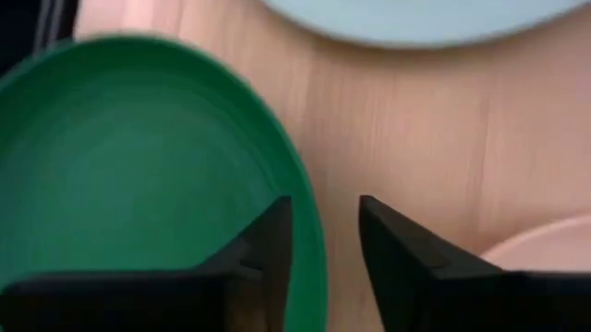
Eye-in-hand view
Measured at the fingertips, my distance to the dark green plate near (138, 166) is 11.4 centimetres.
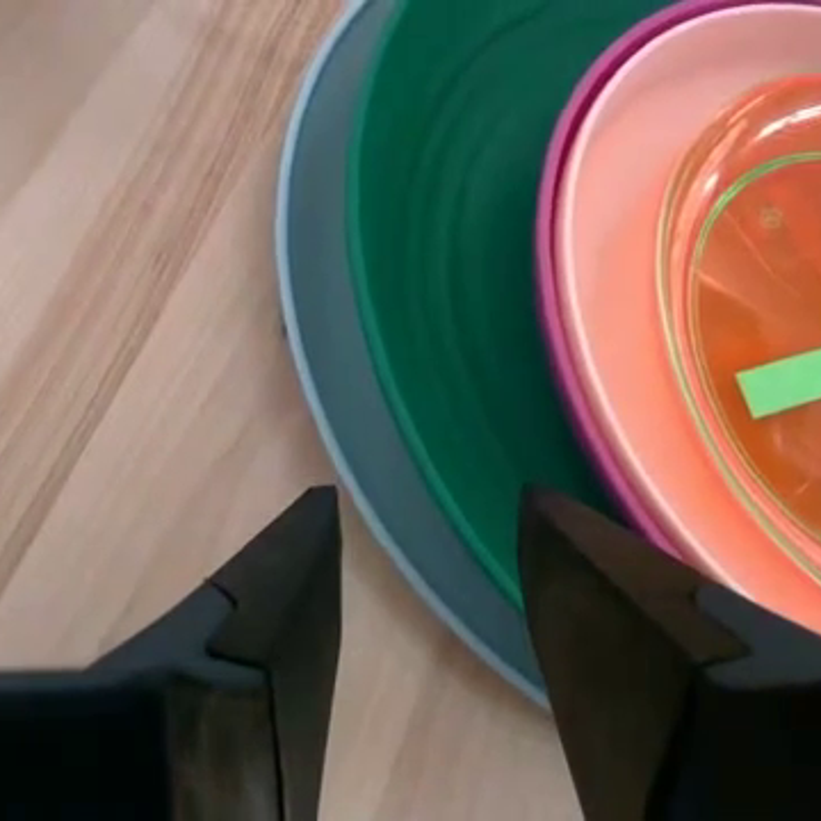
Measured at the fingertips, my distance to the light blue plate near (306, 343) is 6.5 centimetres.
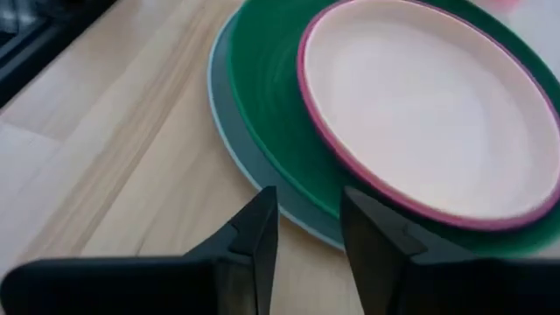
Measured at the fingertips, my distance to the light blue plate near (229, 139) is 7.1 centimetres.
